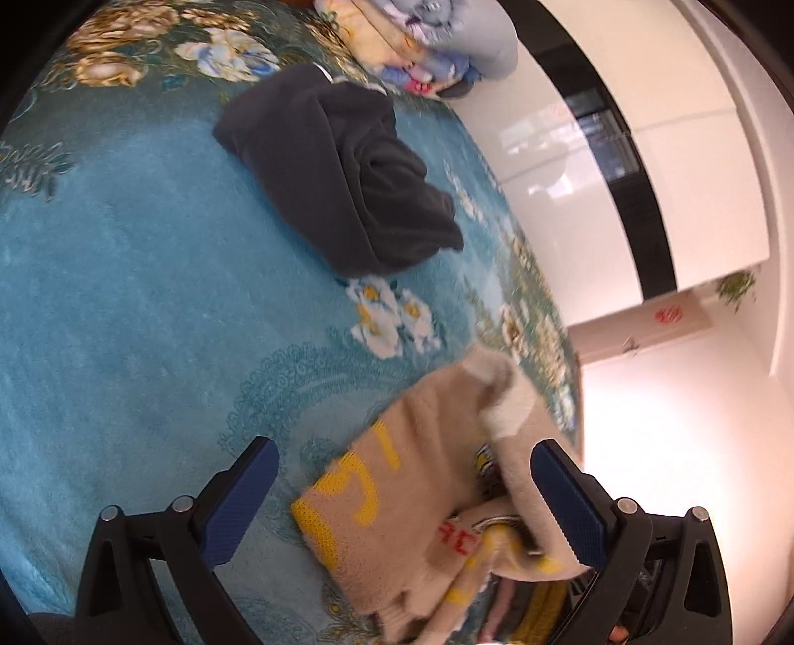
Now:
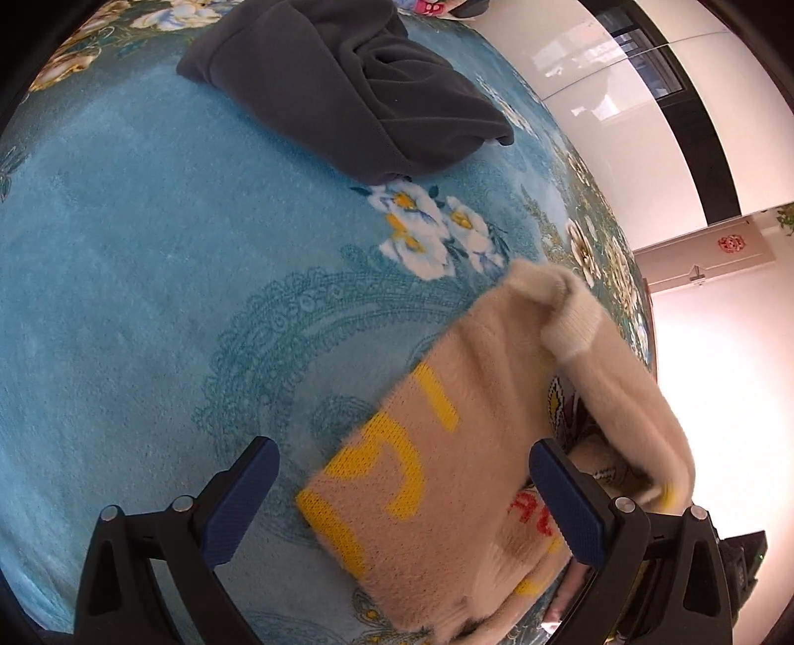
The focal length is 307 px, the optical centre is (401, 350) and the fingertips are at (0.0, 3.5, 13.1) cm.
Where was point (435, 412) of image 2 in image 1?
[386, 456]
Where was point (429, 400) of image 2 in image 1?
[382, 447]
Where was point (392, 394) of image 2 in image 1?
[359, 440]
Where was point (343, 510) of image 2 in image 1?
[326, 515]
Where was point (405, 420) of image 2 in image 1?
[367, 459]
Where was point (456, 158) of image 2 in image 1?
[415, 261]
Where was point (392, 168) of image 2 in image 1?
[367, 268]
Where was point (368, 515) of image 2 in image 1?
[342, 520]
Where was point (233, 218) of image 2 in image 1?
[253, 294]
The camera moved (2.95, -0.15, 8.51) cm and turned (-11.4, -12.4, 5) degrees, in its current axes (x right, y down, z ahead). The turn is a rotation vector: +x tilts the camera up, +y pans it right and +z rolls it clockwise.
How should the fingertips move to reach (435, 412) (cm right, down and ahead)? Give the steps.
Same point in image 1: (386, 456)
Lens distortion: too large to triangulate
Estimated depth: about 20.5 cm
Right of the camera = (x - centre x) * depth / focal length = (435 - 401) * 20.5 / 307 = 2.3 cm
Down from the camera = (y - centre y) * depth / focal length = (412 - 350) * 20.5 / 307 = 4.1 cm
Offset = (right, down, depth) - fingertips = (2.3, 4.1, 20.5) - (0.0, 3.5, 13.1) = (2.3, 0.6, 7.4) cm
Between the fingers? no
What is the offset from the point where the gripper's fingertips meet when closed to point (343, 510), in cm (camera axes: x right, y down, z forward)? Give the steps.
Same point in image 1: (326, 515)
Lens distortion: too large to triangulate
Estimated depth: about 15.3 cm
Right of the camera: about -3.3 cm
Down from the camera: about 9.0 cm
Offset = (right, down, depth) - fingertips = (-3.3, 9.0, 15.3) - (0.0, 3.5, 13.1) = (-3.3, 5.5, 2.2) cm
Between the fingers? no
